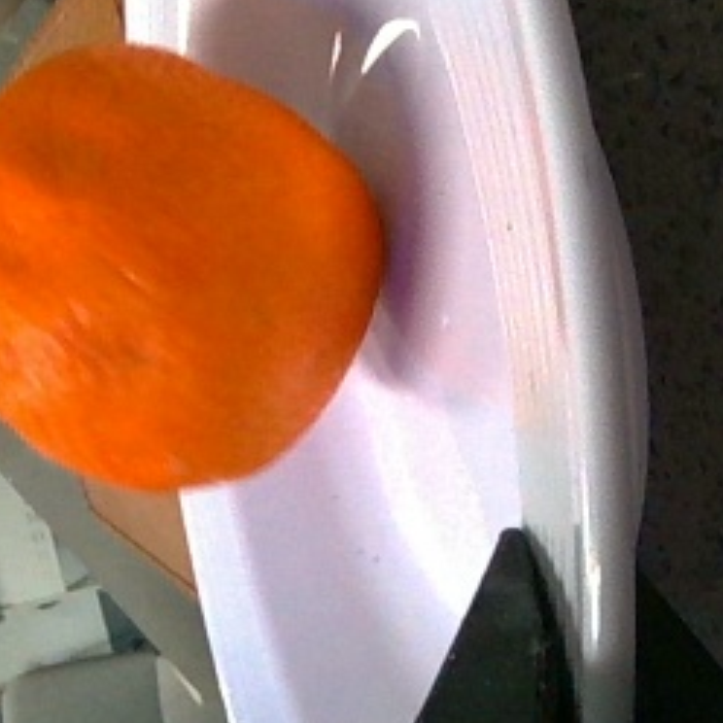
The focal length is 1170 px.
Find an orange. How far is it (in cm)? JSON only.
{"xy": [155, 258], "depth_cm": 15.5}
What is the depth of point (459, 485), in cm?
18.7
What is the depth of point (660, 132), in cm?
14.5
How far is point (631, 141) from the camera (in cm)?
15.0
